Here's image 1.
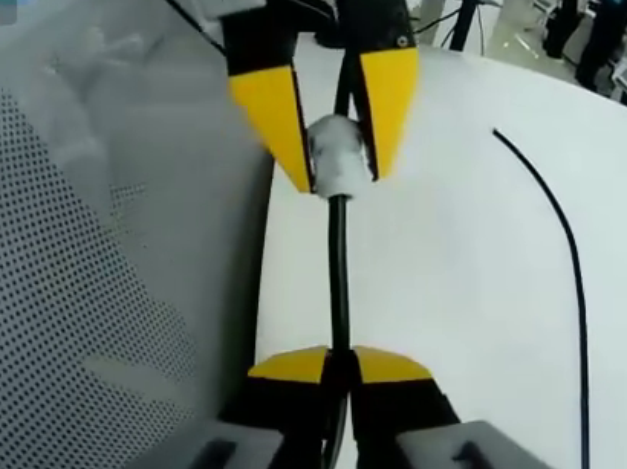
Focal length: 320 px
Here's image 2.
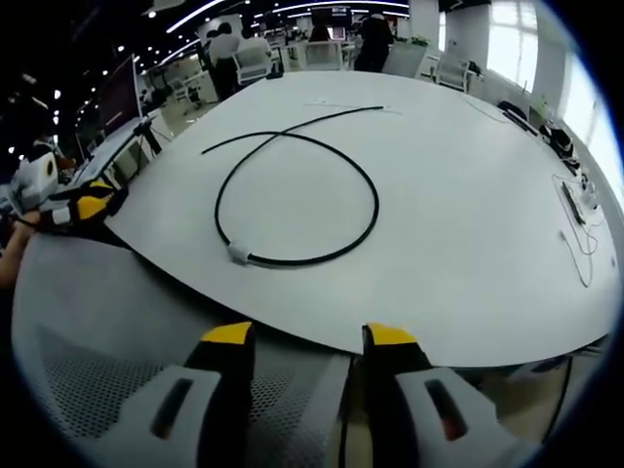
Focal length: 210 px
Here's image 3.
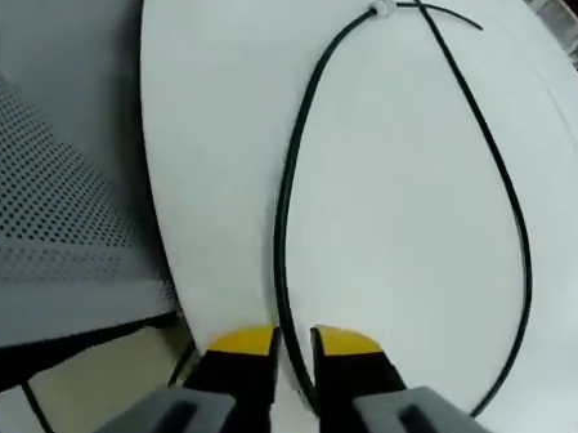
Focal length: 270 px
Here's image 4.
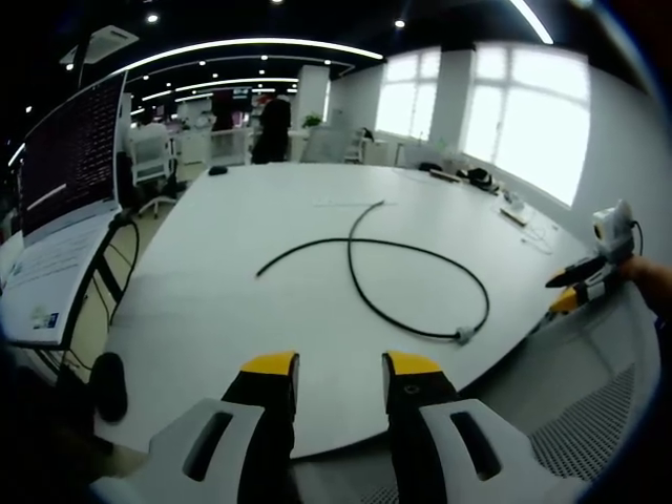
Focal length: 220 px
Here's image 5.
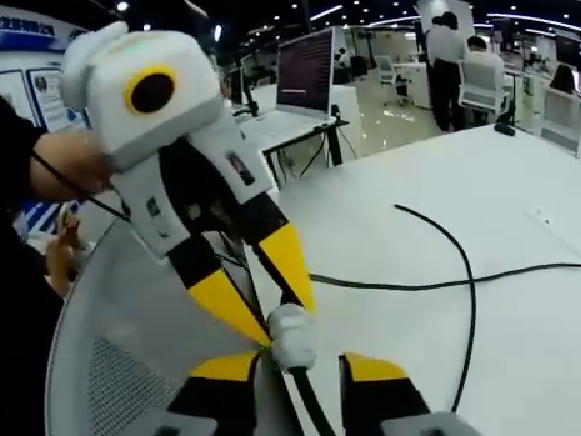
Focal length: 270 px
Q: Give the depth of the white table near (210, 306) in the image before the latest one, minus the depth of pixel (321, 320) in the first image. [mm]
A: 55 mm
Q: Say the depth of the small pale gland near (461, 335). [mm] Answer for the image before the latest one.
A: 274 mm
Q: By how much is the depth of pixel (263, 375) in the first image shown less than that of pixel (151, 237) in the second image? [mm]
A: 216 mm
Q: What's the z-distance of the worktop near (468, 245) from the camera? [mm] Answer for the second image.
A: 225 mm
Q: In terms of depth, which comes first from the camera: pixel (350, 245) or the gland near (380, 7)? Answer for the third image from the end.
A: Pixel (350, 245)
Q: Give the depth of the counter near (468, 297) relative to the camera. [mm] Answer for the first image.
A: 245 mm
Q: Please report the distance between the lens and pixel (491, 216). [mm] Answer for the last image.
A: 421 mm
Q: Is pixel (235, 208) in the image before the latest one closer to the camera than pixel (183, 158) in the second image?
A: Nope
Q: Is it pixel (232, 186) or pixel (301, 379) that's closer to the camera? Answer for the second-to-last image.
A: Pixel (301, 379)
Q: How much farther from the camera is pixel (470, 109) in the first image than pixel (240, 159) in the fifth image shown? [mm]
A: 254 mm
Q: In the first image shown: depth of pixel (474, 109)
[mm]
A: 399 mm
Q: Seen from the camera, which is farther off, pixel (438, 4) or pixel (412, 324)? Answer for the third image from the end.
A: Pixel (438, 4)
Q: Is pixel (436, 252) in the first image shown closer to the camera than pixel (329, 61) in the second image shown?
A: Yep
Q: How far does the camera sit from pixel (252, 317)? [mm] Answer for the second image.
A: 213 mm
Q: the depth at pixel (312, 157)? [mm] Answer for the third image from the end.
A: 158 mm
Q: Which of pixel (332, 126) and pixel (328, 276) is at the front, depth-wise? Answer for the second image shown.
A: Pixel (328, 276)
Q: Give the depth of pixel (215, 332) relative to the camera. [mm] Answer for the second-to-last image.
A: 255 mm
